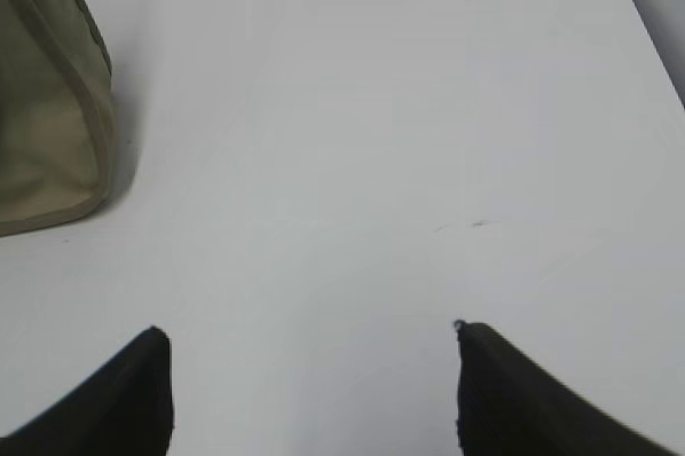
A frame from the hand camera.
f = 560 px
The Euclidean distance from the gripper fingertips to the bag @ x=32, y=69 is 313 mm.
